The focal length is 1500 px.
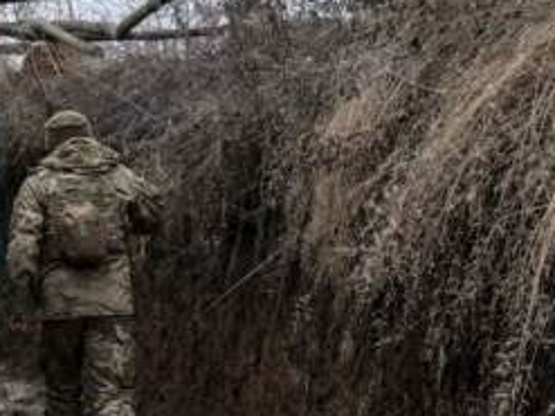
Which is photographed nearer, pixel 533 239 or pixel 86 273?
pixel 533 239

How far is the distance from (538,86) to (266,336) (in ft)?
11.1

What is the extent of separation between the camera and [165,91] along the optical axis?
979cm

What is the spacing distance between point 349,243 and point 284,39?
2.42m

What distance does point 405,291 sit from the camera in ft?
14.1

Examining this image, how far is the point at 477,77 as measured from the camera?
4.34 m

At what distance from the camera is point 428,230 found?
4.12m

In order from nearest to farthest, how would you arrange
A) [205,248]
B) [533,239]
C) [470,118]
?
[533,239]
[470,118]
[205,248]

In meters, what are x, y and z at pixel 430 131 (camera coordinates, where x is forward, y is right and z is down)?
(4.42, 0.44, -0.22)

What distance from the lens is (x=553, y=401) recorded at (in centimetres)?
341

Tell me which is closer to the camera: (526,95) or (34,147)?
(526,95)

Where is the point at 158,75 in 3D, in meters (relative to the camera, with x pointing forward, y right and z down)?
(10.04, -0.79, -0.89)

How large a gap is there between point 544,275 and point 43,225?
4666mm

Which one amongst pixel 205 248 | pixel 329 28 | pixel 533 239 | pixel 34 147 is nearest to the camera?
pixel 533 239

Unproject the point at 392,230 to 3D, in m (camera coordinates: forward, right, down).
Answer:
(4.26, 0.31, 0.06)

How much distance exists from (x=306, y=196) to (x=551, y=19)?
2.14m

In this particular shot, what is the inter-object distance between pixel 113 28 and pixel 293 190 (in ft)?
13.6

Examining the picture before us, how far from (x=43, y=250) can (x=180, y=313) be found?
4.45 feet

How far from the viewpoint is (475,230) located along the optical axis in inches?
153

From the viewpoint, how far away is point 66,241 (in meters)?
7.60

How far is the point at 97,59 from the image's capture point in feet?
38.5

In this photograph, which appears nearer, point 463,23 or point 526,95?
point 526,95

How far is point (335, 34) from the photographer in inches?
265
